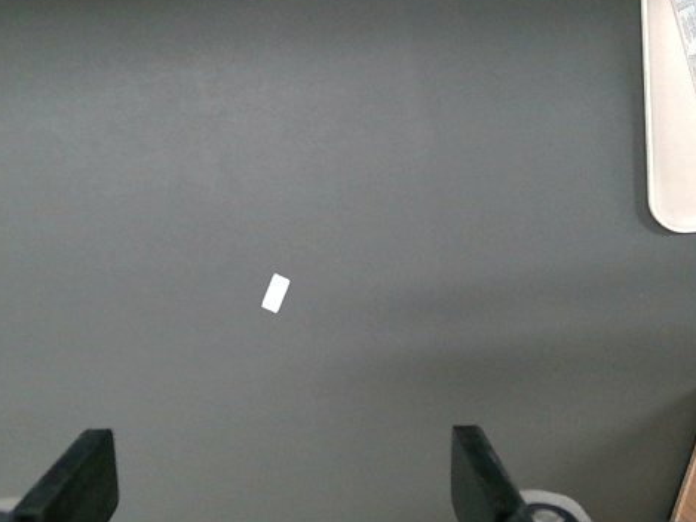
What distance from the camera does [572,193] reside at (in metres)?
0.55

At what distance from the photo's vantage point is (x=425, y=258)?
0.56 m

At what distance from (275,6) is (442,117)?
0.619ft

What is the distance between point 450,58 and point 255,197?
0.23m

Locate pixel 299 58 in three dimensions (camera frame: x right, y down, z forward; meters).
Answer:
(-0.046, -0.191, 0.536)

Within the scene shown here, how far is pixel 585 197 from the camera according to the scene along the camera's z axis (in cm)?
55.5

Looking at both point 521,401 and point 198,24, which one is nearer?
point 198,24

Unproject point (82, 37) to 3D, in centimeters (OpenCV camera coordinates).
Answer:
(-25.3, -21.3, 52.9)

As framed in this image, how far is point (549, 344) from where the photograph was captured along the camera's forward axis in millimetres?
574

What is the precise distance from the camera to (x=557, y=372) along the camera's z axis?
0.58m

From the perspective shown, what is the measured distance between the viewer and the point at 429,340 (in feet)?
1.88

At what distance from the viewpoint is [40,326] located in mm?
565

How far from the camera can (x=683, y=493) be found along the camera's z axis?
1.926ft

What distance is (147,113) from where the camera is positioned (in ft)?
1.77

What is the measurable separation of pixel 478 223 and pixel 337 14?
0.780ft

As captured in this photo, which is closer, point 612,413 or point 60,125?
point 60,125

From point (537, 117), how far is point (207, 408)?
431 millimetres

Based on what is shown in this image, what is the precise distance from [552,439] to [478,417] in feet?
0.25

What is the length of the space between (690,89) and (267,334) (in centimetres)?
45.9

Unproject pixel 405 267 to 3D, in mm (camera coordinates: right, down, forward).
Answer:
(56, 6, 562)
